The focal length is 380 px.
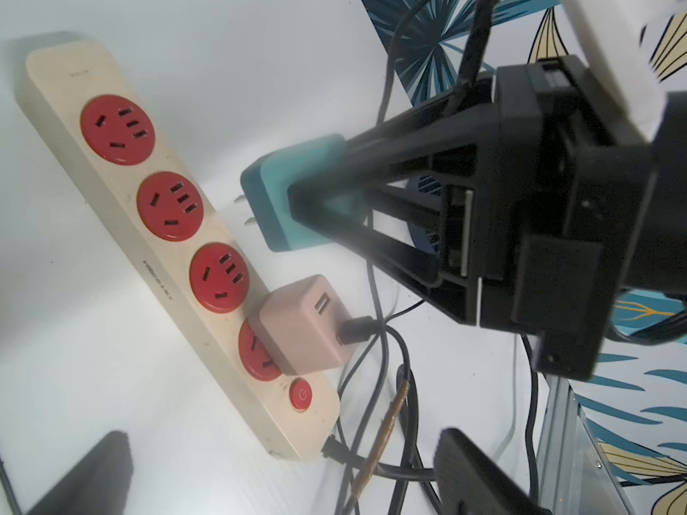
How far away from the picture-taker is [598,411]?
0.638 metres

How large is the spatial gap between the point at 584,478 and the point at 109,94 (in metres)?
0.686

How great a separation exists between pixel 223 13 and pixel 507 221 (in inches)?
11.56

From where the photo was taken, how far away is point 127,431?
176 mm

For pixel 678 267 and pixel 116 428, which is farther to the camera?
pixel 116 428

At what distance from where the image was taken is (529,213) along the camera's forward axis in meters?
0.109

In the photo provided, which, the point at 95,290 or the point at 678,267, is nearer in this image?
the point at 678,267

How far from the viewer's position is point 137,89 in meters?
0.219

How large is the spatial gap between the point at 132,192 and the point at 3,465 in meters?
0.121

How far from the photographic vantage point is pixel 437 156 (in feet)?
0.390

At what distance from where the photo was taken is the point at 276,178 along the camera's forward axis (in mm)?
158

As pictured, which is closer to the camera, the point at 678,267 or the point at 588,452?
the point at 678,267

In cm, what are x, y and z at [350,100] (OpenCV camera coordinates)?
(0.5, -15.9, 40.2)

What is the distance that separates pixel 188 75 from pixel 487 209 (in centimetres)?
23.3

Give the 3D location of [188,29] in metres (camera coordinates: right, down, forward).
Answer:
(-0.118, -0.162, 0.261)

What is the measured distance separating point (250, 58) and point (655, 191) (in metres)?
0.286

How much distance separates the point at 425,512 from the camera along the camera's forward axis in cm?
32.7

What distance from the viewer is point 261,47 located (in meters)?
0.317

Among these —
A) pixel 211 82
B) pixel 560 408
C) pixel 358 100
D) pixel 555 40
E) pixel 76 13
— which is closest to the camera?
pixel 76 13

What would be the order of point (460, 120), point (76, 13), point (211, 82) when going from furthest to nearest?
1. point (211, 82)
2. point (76, 13)
3. point (460, 120)

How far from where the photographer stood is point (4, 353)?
0.145 meters

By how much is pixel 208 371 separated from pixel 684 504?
738mm

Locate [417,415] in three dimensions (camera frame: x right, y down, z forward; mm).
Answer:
(57, 121, 335)
